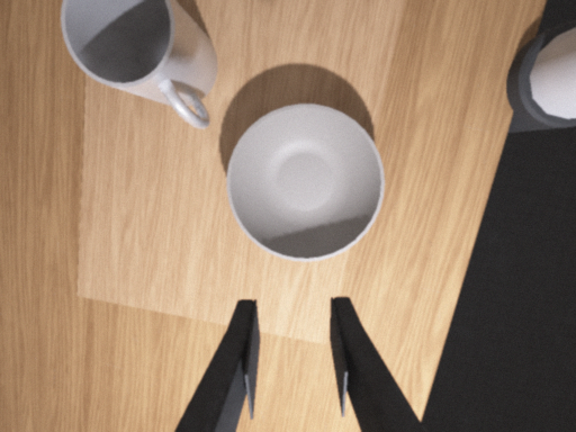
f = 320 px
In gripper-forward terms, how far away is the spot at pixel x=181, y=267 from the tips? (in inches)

7.7 in.

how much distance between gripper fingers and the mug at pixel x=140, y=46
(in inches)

12.2 in.

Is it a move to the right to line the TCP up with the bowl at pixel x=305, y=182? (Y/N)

Y.

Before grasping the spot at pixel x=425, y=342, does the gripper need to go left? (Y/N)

N.

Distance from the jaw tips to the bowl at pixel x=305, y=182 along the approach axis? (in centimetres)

20.6 cm.

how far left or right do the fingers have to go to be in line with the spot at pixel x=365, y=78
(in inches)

Right: 2.9 in.

